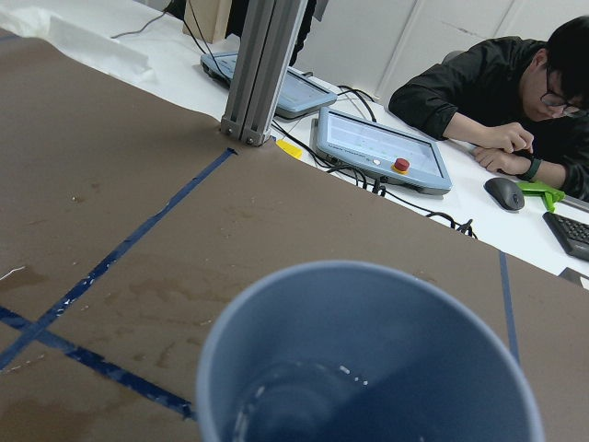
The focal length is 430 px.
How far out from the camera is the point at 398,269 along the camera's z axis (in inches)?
19.47

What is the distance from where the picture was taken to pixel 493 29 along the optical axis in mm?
2059

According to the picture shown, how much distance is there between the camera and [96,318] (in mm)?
329

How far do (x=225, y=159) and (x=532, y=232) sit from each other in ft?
2.257

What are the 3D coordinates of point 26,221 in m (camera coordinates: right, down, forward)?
(-0.242, 0.002, 0.381)

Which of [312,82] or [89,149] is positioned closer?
[89,149]

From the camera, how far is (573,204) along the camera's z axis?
1.065m

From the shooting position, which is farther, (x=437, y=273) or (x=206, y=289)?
(x=437, y=273)

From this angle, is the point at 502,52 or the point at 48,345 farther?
the point at 502,52

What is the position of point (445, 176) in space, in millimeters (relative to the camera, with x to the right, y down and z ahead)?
(319, -92, 904)

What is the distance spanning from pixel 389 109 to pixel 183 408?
1072 mm

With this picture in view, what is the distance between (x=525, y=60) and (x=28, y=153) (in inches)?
47.52

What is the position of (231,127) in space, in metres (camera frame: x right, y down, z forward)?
(-0.089, -0.128, 0.592)

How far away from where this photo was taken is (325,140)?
2.835 ft

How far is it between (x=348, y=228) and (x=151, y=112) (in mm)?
318

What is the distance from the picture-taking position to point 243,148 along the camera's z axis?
1.934ft

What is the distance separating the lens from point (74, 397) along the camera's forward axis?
0.919 ft

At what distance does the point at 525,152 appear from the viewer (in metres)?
1.087

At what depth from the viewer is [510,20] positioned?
6.616 feet

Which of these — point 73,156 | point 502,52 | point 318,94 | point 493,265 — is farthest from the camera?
point 502,52

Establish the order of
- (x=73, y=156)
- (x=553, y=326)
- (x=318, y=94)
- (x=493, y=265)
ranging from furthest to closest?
1. (x=318, y=94)
2. (x=493, y=265)
3. (x=553, y=326)
4. (x=73, y=156)

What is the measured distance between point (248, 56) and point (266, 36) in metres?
0.036

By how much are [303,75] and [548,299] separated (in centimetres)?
79.6
